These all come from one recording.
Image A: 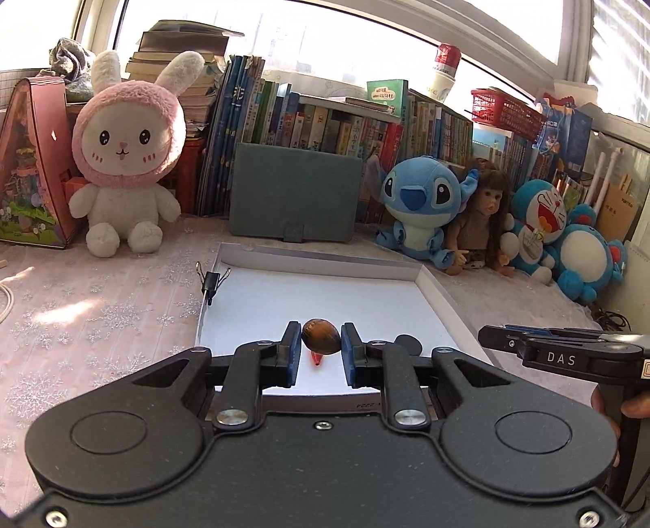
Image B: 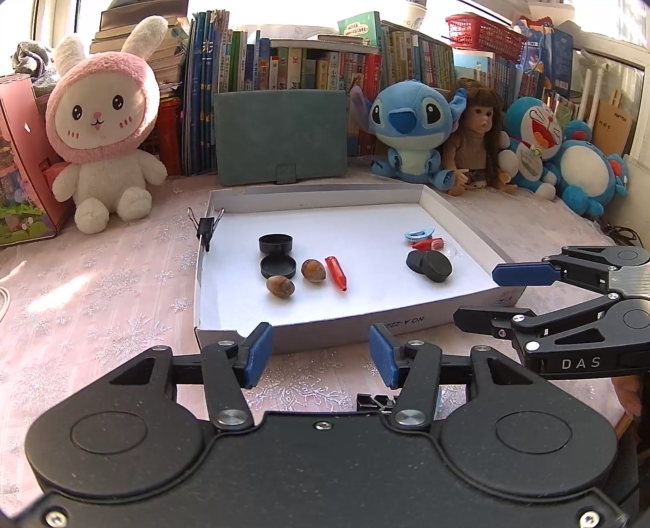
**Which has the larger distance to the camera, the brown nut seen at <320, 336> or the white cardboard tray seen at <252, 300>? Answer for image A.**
The white cardboard tray

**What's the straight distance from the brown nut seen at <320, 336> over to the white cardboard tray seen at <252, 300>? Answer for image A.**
Approximately 20 cm

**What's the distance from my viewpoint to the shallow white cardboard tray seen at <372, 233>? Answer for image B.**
Approximately 35 cm

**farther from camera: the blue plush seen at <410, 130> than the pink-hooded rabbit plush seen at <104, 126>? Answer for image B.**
Yes

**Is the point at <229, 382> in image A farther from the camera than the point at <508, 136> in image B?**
No

